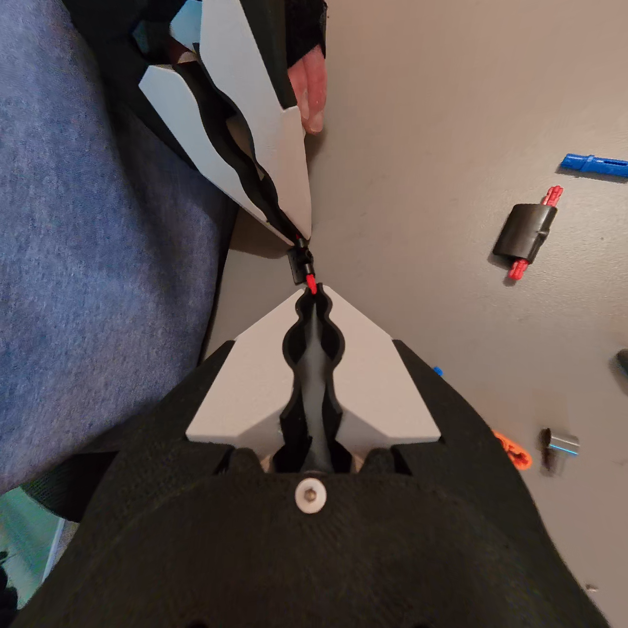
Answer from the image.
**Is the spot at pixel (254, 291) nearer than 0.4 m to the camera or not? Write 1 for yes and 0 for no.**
1

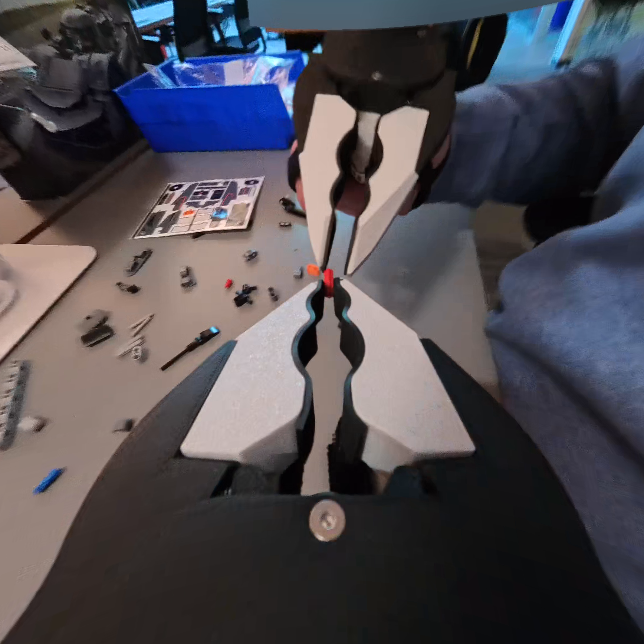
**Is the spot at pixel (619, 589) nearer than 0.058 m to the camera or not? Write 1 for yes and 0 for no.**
0

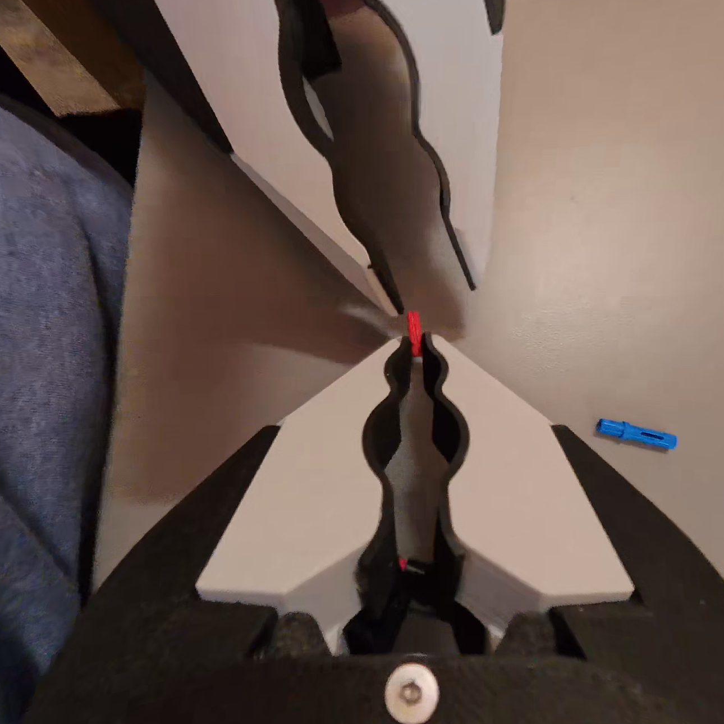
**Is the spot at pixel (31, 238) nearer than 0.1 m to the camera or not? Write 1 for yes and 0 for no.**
0

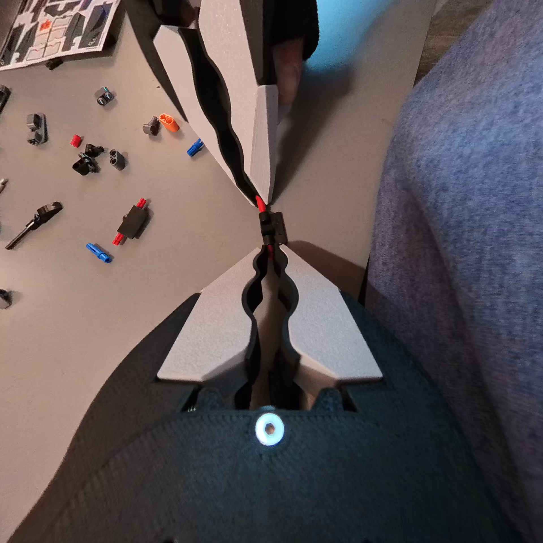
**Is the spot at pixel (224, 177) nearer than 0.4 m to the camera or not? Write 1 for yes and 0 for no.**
1

